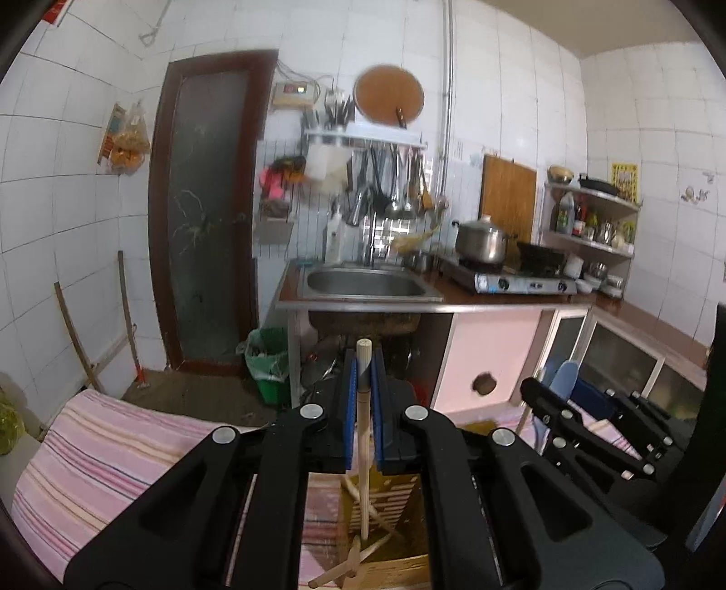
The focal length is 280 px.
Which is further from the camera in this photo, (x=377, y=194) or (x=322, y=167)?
(x=377, y=194)

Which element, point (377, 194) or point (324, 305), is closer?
point (324, 305)

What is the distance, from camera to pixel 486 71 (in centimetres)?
120.4

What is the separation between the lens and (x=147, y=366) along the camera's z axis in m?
1.39

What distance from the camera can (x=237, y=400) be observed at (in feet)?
4.38

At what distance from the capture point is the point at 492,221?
58.04 inches

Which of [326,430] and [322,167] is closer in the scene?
[326,430]

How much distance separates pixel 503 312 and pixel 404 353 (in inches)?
20.40

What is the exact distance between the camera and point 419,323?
1170 mm

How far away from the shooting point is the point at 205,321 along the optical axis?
142.2 centimetres

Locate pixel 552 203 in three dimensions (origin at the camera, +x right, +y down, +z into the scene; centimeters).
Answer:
(129.1, -58.5, 152.4)

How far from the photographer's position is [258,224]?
4.231ft

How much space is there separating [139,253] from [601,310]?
8.235ft

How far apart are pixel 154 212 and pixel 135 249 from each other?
0.25 m

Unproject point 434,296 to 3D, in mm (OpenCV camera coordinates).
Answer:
(266, 26, 1023)

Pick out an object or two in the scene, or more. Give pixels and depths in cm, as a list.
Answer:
- wooden chopstick (363, 435): 11.0 cm
- slatted wooden utensil holder (399, 504): 19.4 cm

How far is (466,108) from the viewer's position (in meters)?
1.27

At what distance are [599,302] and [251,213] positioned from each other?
1951 mm
